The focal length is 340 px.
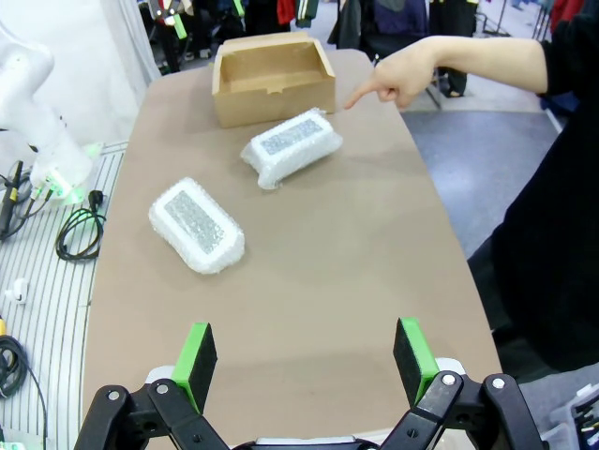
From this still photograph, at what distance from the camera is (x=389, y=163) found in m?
0.602

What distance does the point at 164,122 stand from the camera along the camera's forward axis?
0.719 meters

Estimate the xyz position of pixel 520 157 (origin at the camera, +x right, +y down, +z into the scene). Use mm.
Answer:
(1424, -439, 1858)

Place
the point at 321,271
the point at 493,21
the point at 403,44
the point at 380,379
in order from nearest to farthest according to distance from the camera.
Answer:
the point at 380,379
the point at 321,271
the point at 403,44
the point at 493,21

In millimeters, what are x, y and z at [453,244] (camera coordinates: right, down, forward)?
(241, 29, 501)

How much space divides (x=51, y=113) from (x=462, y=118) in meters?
2.280

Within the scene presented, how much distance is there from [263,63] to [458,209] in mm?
1303

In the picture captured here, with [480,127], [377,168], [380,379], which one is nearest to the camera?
[380,379]

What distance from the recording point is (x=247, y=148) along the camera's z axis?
0.587 meters

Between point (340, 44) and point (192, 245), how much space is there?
2.039 meters

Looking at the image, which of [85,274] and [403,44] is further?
[403,44]

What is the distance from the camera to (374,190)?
56.9 cm

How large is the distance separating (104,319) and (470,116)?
2.382 m

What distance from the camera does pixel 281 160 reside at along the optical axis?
1.805 feet

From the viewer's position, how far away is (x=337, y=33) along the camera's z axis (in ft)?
6.734

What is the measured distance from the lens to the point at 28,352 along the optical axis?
55.0 centimetres

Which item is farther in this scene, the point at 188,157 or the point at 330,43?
the point at 330,43

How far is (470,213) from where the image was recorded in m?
1.628

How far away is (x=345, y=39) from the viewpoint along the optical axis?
6.598ft

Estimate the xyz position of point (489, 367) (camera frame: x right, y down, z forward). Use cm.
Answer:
(25.9, 19.3, 38.7)

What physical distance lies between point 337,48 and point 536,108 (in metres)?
1.678

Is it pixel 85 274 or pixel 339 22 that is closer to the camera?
pixel 85 274

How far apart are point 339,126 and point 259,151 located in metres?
0.198
